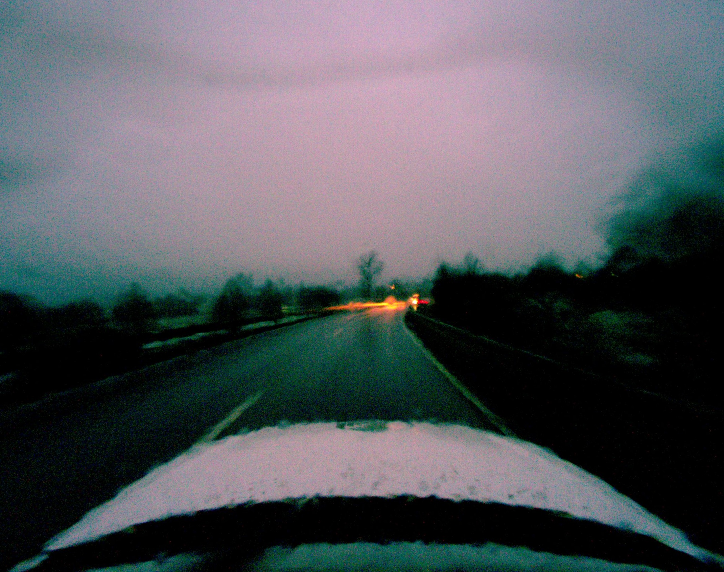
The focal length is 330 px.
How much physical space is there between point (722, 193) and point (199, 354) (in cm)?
1252

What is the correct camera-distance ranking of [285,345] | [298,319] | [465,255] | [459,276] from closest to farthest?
[285,345], [298,319], [459,276], [465,255]

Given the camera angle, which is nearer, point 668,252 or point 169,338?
point 668,252

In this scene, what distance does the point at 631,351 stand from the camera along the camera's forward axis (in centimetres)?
936

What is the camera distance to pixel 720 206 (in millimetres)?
6764

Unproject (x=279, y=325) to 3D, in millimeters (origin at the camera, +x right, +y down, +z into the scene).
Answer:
(-5021, 2400, 19519)

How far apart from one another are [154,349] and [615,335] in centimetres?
1270

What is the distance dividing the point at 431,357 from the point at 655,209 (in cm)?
615

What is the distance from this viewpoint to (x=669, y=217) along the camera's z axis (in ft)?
22.1

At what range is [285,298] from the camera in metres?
20.6

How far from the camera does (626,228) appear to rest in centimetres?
778

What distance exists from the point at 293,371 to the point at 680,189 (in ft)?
31.8

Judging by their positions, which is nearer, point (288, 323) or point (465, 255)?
point (288, 323)

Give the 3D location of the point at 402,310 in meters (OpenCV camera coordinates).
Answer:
(2.47, 1.56, 20.53)

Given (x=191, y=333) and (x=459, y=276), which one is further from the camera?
(x=459, y=276)

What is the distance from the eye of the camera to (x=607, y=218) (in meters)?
8.56

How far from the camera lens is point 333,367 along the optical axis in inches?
277

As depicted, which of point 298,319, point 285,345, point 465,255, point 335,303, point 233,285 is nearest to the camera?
point 285,345

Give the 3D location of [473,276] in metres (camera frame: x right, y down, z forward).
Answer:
(10.32, -0.82, 30.84)

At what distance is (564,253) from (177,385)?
78.4 ft

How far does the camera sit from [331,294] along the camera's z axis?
62533 millimetres

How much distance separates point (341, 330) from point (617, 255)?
1090 centimetres

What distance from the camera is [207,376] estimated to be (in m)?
6.43
